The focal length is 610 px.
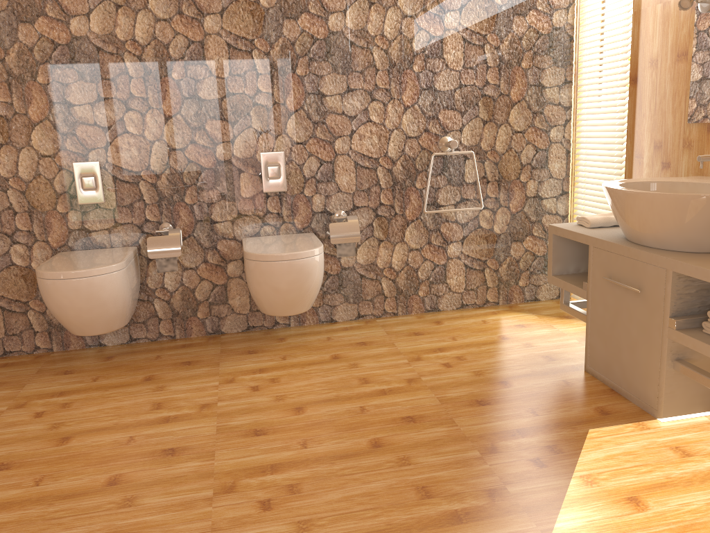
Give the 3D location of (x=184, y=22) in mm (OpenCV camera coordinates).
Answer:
(-798, -1143, 2884)

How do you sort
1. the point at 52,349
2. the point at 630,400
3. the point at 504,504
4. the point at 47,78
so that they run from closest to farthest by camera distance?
the point at 504,504 < the point at 630,400 < the point at 47,78 < the point at 52,349

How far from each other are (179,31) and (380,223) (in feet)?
4.44

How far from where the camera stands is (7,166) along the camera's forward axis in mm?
2865

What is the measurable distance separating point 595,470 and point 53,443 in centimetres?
181

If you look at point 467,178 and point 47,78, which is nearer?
point 47,78

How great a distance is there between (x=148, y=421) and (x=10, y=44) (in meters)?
1.82

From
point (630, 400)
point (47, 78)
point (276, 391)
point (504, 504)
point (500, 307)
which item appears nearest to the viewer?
point (504, 504)

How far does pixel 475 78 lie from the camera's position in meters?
3.20

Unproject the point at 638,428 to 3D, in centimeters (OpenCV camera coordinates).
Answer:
(95, 55, 207)

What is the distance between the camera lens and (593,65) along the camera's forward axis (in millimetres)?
3152

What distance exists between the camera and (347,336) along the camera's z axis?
123 inches

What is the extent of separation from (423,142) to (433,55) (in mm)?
436

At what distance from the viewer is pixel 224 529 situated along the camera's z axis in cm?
164

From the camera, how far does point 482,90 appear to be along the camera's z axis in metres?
3.23

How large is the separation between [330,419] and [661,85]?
6.59 feet

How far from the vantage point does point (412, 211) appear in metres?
3.29

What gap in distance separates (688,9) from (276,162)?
1.88 m

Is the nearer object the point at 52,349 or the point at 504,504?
the point at 504,504

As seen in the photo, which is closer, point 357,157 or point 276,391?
point 276,391

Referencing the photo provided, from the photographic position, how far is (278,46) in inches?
118

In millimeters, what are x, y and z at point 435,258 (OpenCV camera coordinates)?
(442, -44, 3367)

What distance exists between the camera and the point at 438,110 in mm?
3202
